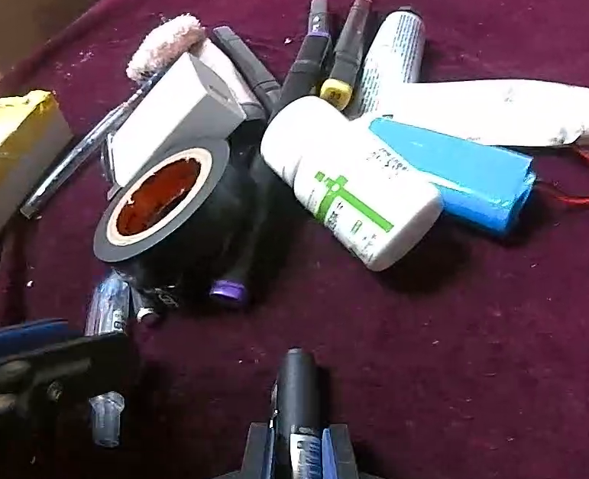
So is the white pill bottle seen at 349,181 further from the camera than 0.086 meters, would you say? Yep.
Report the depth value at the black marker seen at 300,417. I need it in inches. 4.5 inches.
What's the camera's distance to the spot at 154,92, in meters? Close to 0.203 meters.
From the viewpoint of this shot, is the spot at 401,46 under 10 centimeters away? Nope.
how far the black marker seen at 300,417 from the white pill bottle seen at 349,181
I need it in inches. I get 2.7 inches.
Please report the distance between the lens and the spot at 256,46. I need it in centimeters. About 29.6 centimeters from the camera.
